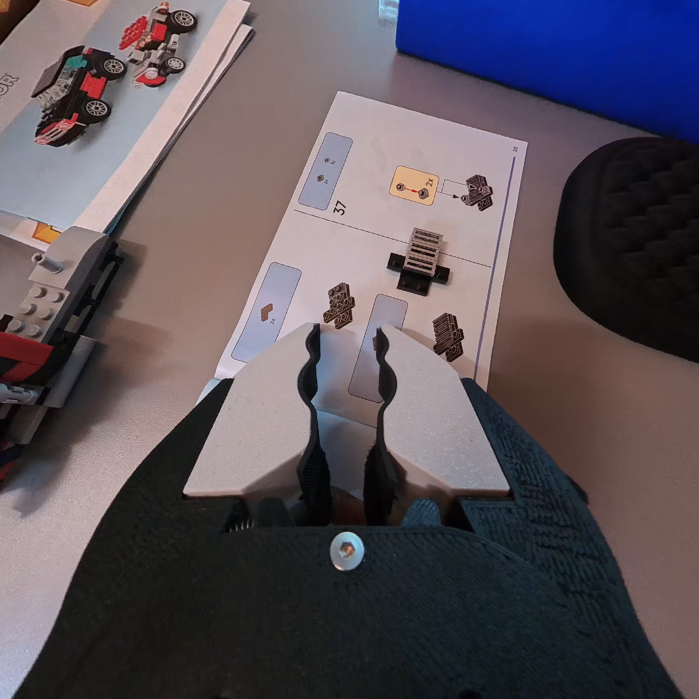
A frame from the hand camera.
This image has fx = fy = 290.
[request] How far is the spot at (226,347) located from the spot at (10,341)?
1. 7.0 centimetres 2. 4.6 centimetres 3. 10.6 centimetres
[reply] 1
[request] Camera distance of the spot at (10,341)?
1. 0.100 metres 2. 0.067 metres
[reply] 1
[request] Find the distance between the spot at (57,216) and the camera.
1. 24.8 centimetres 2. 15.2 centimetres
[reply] 2
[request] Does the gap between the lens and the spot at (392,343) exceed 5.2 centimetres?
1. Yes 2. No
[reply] 1
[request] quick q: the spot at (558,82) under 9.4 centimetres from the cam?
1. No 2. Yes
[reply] 1
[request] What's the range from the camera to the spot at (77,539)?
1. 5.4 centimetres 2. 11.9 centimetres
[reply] 2
